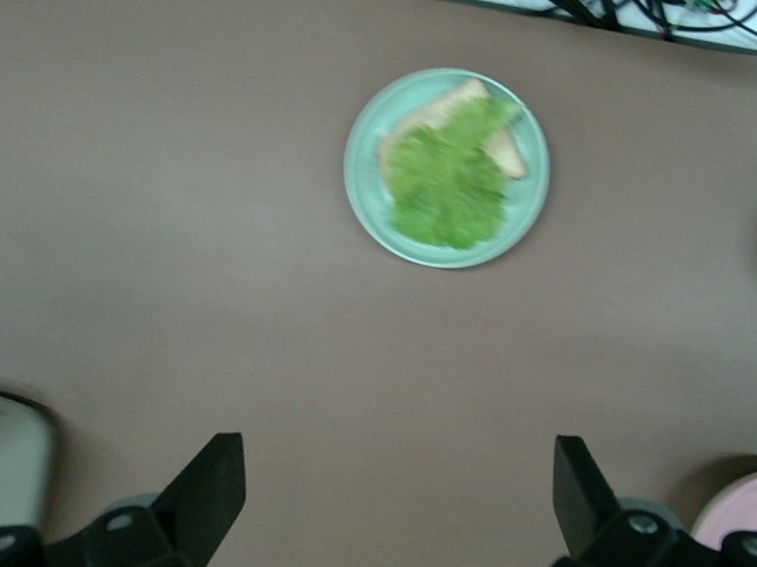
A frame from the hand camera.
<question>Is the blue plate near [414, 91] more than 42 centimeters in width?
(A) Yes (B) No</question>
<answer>B</answer>
